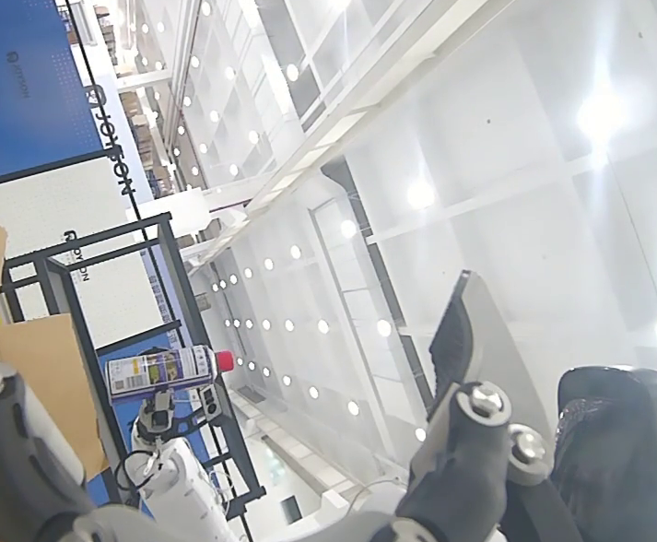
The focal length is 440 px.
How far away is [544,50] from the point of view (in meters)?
4.882

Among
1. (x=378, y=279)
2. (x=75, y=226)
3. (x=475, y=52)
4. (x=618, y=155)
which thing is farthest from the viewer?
(x=378, y=279)

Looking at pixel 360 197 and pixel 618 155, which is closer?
pixel 618 155

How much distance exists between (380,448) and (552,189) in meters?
4.127

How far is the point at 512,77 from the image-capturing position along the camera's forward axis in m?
5.070

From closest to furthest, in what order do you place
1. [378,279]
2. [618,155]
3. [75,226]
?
[75,226] < [618,155] < [378,279]

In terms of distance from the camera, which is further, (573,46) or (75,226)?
(573,46)

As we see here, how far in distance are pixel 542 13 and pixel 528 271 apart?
2.715m

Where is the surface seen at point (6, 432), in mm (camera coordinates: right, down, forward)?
(-55, 28, 67)

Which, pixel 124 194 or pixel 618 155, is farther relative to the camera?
pixel 618 155

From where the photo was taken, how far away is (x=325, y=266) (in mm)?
6715

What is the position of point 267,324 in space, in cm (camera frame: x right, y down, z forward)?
(-101.3, 88.6, 737.9)

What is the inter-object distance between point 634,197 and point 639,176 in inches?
7.83

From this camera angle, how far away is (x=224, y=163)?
655.3 centimetres

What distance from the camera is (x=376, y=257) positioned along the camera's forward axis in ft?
20.923

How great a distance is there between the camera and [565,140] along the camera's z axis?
4.799 m

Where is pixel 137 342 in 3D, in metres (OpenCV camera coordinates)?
(-1.407, 0.537, 3.114)

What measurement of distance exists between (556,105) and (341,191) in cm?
271.4

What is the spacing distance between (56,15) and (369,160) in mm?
4226

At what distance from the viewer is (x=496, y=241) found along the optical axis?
528.7 cm

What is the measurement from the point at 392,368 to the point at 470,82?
3.729 m

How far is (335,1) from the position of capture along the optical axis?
5.270 m

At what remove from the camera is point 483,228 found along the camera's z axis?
5.368 m
